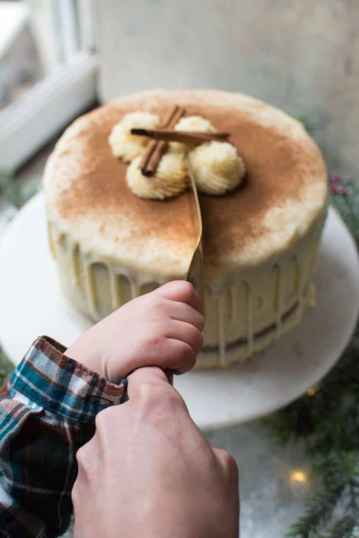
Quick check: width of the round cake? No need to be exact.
roughly 199 millimeters
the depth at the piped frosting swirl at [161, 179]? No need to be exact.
roughly 682 millimeters
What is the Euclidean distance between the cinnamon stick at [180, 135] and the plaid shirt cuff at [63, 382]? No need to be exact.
roughly 236 millimeters
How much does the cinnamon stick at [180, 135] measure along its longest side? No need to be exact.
roughly 70 millimeters
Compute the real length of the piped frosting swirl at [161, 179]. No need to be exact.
roughly 44 millimeters
